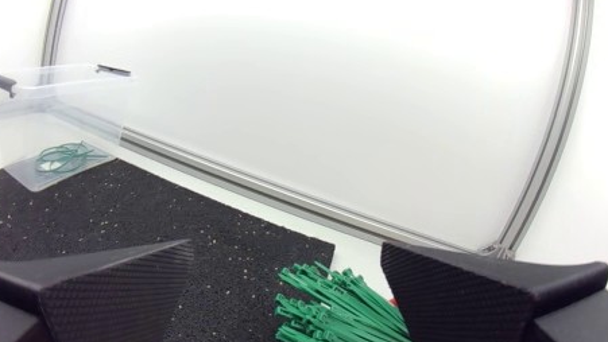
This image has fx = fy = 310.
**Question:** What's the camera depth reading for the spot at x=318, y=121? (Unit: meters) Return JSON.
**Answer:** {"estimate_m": 0.599}

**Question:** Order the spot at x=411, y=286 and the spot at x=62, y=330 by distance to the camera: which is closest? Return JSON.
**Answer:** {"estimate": "spot at x=62, y=330"}

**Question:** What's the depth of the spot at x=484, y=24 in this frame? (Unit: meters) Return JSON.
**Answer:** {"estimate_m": 0.473}

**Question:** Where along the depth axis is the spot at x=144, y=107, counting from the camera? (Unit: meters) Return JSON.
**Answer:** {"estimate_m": 0.670}

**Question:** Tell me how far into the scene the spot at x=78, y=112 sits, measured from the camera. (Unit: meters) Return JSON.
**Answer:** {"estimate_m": 0.403}

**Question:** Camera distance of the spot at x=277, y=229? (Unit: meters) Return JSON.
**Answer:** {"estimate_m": 0.514}

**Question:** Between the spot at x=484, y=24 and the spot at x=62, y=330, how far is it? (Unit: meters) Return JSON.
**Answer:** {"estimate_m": 0.668}

